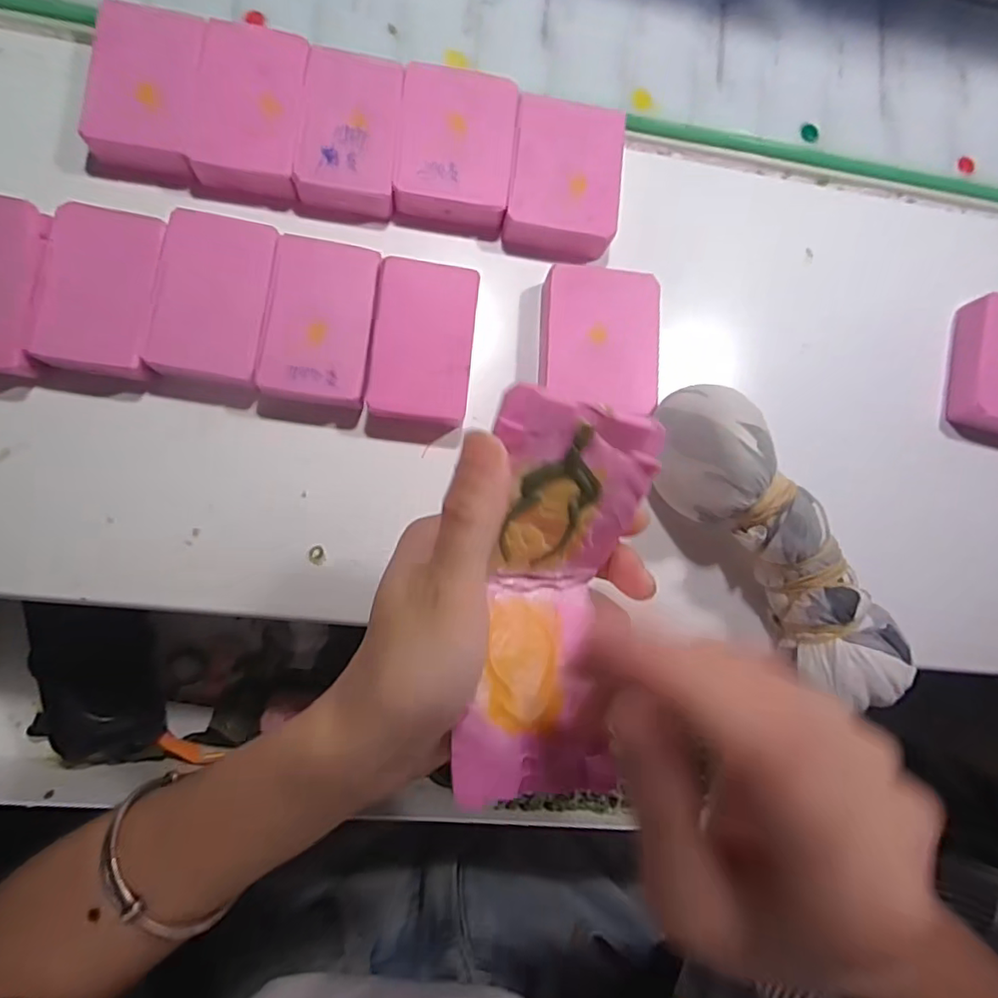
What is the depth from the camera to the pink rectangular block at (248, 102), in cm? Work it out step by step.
Edge pixels: (256, 25), (239, 200)
Physical size across the line of sight ~ 8.0 cm
Size in the image = sqrt((256 - 239)**2 + (200 - 25)**2) = 176 px
Focal length ~ 550 px
Distance = focal length * physical size / size in the image = 550 * 8.0 / 176 = 25.0 cm
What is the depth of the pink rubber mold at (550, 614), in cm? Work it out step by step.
Edge pixels: (540, 387), (481, 809)
Physical size across the line of sight ~ 14.4 cm
Size in the image = sqrt((540 - 481)**2 + (809 - 387)**2) = 426 px
Distance = focal length * physical size / size in the image = 550 * 14.4 / 426 = 18.6 cm
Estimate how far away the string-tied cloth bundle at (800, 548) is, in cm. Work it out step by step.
Edge pixels: (671, 392), (876, 707)
Physical size across the line of sight ~ 17.0 cm
Size in the image = sqrt((876 - 671)**2 + (707 - 392)**2) = 376 px
Distance = focal length * physical size / size in the image = 550 * 17.0 / 376 = 24.9 cm
